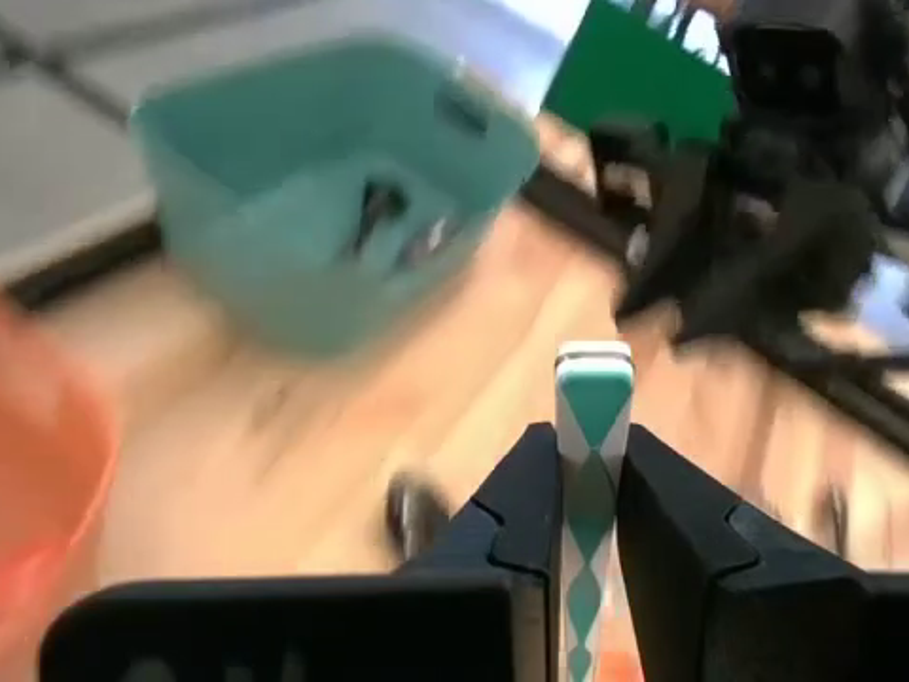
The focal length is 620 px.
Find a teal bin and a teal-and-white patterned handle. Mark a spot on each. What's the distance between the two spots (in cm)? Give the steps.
Teal bin: pixel (269, 139), depth ≈ 47.7 cm
Teal-and-white patterned handle: pixel (593, 366), depth ≈ 8.5 cm
Offset across the image ≈ 26.9 cm
Depth offset = 47.7 − 8.5 = 39.2 cm
Straight-line distance = √(offset across the image² + depth offset²) = √(26.9² + 39.2²) = 47.5 cm
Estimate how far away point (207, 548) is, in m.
0.333
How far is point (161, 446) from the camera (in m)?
0.358
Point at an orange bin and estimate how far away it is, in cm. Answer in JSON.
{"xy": [17, 434], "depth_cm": 29.0}
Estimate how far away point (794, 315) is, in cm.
24.1
